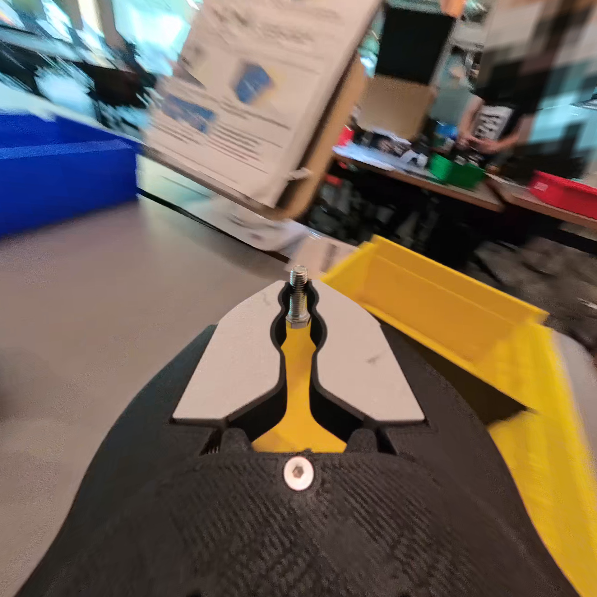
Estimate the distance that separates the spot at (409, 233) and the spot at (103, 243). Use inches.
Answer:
102.5
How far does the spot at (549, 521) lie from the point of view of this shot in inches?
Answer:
5.7
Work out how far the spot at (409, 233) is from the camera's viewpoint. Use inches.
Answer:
98.3
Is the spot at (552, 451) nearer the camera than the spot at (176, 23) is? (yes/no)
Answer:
yes
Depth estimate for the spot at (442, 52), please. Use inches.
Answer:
41.4
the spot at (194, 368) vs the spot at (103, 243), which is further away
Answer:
spot at (103, 243)
